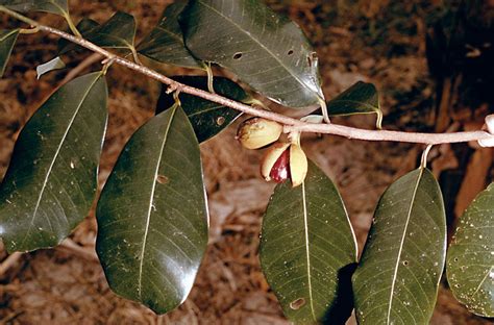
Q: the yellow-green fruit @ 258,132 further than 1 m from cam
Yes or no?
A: no
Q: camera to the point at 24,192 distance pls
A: 0.63 m
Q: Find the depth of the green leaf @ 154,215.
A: 0.62 m
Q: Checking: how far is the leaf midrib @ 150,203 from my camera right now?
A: 0.62 m
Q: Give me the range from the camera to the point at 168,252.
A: 0.62 m
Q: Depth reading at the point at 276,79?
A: 0.65 m
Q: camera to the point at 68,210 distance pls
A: 0.63 m
